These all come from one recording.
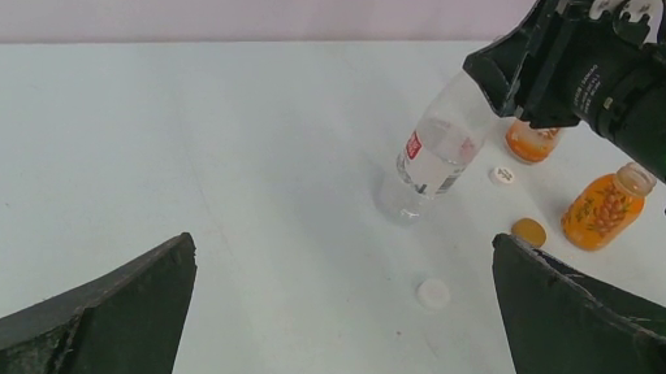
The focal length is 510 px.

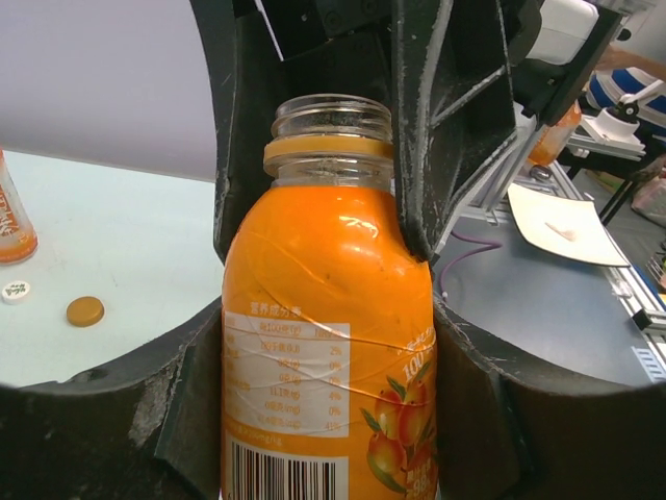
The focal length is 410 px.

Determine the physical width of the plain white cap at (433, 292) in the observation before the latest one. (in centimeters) My estimate is 3.4 cm.
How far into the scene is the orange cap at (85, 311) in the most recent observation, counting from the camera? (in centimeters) The depth is 50.2 cm.
